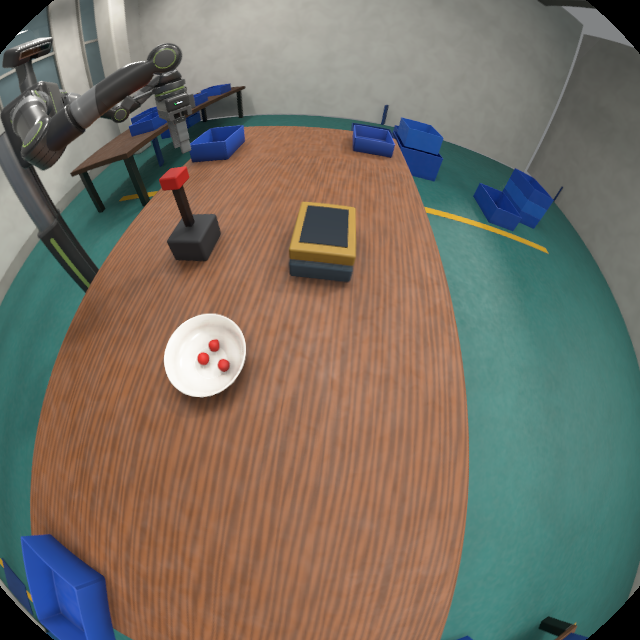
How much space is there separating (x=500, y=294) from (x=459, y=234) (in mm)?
696

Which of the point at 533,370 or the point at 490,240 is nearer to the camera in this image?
the point at 533,370

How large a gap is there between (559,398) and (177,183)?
247.3cm

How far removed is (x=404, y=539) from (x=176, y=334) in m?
0.60

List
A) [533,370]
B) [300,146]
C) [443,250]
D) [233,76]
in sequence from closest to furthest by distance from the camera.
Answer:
[300,146] < [533,370] < [443,250] < [233,76]

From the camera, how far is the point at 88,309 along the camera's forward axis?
515 millimetres

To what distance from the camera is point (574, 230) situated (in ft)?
9.12

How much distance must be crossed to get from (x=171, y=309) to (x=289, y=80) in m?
5.08

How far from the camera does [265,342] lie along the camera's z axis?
511 millimetres

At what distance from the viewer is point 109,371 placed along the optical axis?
0.44m

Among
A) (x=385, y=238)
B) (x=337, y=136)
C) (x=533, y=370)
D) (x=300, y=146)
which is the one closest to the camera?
(x=385, y=238)

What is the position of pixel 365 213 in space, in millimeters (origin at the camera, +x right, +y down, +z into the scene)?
(148, -346, 756)

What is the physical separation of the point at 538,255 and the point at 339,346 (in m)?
3.04

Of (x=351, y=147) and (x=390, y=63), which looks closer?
(x=351, y=147)

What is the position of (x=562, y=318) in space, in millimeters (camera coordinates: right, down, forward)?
(2356, -15, 1627)

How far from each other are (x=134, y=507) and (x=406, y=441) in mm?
570

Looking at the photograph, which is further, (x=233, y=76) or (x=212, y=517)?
(x=233, y=76)

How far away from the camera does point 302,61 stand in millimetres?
2746

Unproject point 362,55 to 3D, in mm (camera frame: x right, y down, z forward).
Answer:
(737, -4584, 2555)

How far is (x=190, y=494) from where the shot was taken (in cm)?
34.3

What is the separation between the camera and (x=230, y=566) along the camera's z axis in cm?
27.7

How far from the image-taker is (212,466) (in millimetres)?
377

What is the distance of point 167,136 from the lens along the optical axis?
10.391ft
